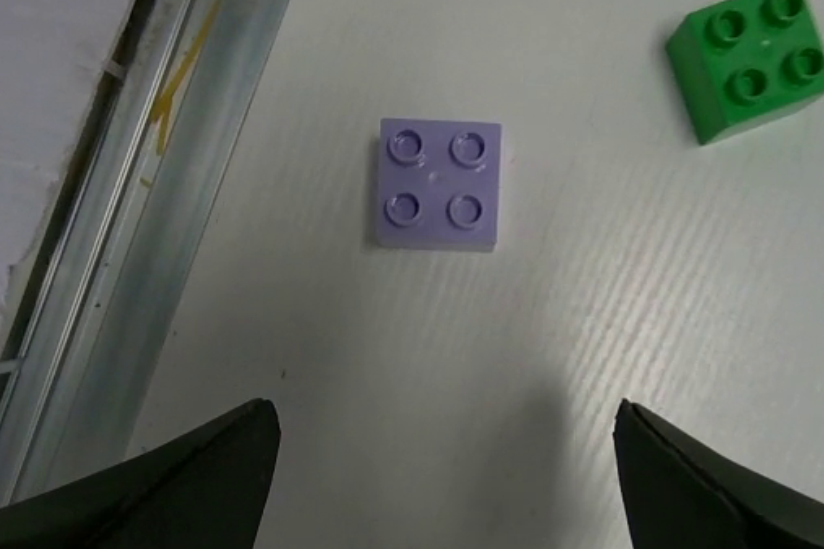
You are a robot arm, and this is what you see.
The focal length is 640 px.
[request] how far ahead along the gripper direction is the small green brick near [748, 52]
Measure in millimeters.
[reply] ~82 mm
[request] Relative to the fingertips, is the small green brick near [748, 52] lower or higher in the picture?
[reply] higher
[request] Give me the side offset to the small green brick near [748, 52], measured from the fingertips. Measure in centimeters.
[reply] 7.8 cm right
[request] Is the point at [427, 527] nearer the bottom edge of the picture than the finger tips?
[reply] yes
